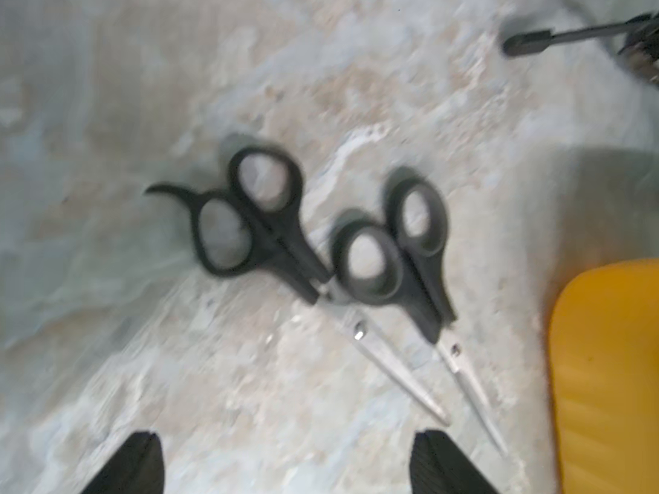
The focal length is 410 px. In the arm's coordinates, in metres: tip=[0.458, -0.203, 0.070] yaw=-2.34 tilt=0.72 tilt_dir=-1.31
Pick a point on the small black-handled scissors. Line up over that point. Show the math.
Small black-handled scissors: pixel (405, 283)
Spot straight below the gripper: (221, 389)
Offset right in the picture ≈ 0.078 m
Offset up in the picture ≈ 0.036 m
Picture right, in the arm's axes = (cos(yaw), sin(yaw)) = (cos(-2.34), sin(-2.34)) = (-0.696, -0.718)
Picture up, in the arm's axes = (-sin(yaw), cos(yaw)) = (0.718, -0.696)
Move = offset right * picture right + offset up * picture up = 0.078 * (-0.696, -0.718) + 0.036 * (0.718, -0.696) = (-0.028, -0.081) m
Goal = tip + move = (0.458, -0.203) + (-0.028, -0.081) = (0.430, -0.284) m
Length of the move = sqrt((-0.028)^2 + (-0.081)^2) = 0.086 m
Lined up before the move (within 0.02 m)? 0.086 >= 0.02, so no
